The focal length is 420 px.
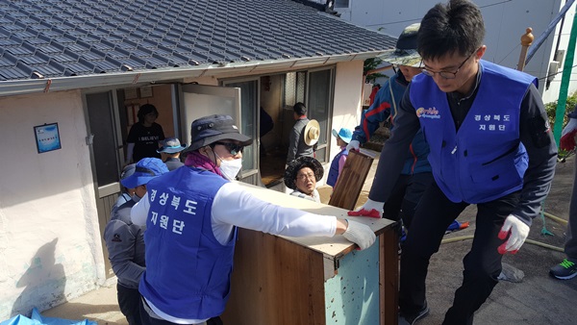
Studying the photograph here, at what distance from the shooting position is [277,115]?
33.7 ft

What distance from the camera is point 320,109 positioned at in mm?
8125

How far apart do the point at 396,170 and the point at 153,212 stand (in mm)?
1440

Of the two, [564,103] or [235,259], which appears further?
[564,103]

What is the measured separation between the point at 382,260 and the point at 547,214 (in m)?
3.36

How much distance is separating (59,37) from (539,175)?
4.41 metres

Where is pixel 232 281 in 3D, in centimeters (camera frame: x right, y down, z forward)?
(-34, 73, 259)

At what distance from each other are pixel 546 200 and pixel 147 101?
6.43m

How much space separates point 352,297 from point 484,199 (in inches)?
36.2

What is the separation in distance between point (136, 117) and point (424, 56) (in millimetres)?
6288

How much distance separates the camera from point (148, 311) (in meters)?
2.28

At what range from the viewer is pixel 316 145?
8.15 metres

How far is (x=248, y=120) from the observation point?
6664 millimetres

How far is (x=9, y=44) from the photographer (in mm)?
3834

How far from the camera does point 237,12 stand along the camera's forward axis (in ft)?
24.6

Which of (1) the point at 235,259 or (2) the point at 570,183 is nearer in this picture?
(1) the point at 235,259

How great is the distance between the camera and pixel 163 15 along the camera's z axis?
607 centimetres

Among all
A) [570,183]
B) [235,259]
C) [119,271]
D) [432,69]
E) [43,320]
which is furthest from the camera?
[570,183]

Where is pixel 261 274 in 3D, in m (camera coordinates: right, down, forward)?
(-0.15, 0.61, 2.32)

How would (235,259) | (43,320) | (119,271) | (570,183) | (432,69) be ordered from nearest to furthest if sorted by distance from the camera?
1. (432,69)
2. (235,259)
3. (119,271)
4. (43,320)
5. (570,183)

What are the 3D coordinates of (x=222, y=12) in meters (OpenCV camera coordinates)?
(-1.12, -2.55, 7.21)

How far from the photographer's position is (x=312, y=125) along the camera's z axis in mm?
6996

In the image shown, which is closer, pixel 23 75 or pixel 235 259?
pixel 235 259
